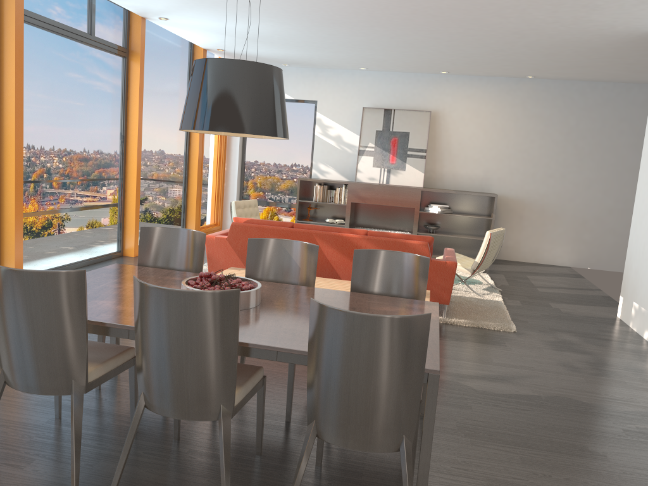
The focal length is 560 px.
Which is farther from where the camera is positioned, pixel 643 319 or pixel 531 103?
pixel 531 103

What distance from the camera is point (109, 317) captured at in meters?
2.59

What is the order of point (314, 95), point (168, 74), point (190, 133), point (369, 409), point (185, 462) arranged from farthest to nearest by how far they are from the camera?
point (314, 95) → point (190, 133) → point (168, 74) → point (185, 462) → point (369, 409)

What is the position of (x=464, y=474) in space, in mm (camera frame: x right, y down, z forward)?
(708, 1191, 2821)

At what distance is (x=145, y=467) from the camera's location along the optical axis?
266 centimetres

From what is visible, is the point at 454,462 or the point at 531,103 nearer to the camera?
the point at 454,462

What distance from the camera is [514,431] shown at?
334 centimetres

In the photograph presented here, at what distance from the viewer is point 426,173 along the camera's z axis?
396 inches

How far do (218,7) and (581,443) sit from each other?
570 centimetres

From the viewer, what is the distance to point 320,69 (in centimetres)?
1021

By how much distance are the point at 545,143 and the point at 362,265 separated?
723 centimetres

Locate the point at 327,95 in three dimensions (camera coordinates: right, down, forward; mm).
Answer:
(64, -2610, 10251)

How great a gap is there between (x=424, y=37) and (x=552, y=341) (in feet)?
13.4

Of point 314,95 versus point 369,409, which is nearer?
point 369,409

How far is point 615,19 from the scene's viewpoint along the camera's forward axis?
5.69 meters

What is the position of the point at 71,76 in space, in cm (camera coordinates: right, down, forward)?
(-283, -182, 630)

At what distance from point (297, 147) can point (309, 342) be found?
8.58 m

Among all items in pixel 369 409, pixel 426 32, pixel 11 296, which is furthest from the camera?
pixel 426 32

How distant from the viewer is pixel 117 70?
715 centimetres

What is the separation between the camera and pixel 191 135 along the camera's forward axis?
9333 millimetres

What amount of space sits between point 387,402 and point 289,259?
1719mm

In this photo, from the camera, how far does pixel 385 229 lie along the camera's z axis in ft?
31.7

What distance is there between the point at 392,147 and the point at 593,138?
133 inches
